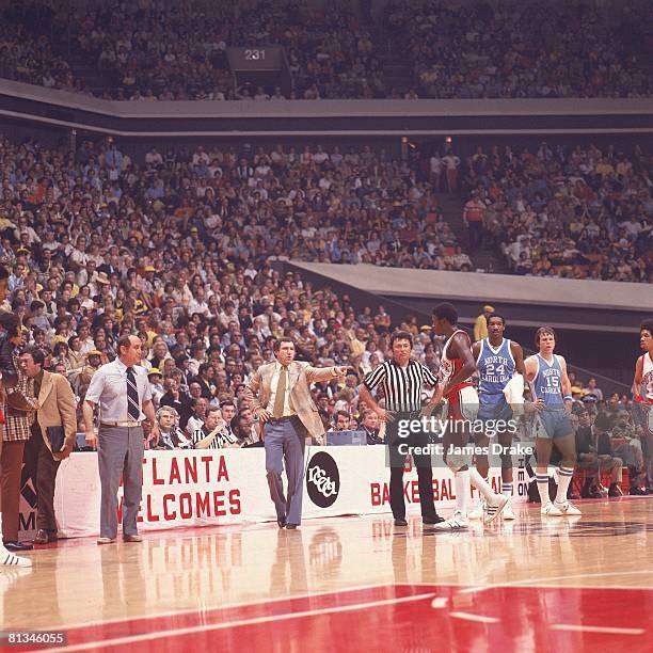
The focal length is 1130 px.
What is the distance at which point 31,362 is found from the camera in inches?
449

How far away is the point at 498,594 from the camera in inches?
262

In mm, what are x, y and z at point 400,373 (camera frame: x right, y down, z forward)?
(803, 514, 12227)

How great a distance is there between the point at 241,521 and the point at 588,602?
339 inches

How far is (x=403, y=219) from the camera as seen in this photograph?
103 feet

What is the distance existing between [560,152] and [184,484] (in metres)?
23.9

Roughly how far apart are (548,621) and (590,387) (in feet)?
71.0

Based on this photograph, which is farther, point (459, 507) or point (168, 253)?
point (168, 253)

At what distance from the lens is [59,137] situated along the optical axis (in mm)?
31297

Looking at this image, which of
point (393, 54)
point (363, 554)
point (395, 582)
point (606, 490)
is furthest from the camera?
point (393, 54)

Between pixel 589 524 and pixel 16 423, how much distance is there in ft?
19.8

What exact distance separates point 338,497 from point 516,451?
8.61 feet

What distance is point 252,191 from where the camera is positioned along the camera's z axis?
1195 inches

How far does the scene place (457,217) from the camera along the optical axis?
33.0 metres

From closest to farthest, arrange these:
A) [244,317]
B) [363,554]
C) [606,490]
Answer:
[363,554] < [606,490] < [244,317]

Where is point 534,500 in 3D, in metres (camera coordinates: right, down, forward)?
(3.19, 2.68, 17.36)

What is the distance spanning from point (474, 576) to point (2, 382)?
3789 mm

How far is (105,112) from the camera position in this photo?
31.7 m

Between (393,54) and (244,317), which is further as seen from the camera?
(393,54)

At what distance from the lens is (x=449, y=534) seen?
11.0 m

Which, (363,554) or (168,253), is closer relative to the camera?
(363,554)

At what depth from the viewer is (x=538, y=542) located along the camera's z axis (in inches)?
392

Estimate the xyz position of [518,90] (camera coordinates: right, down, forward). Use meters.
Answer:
(5.88, -7.25, 34.66)
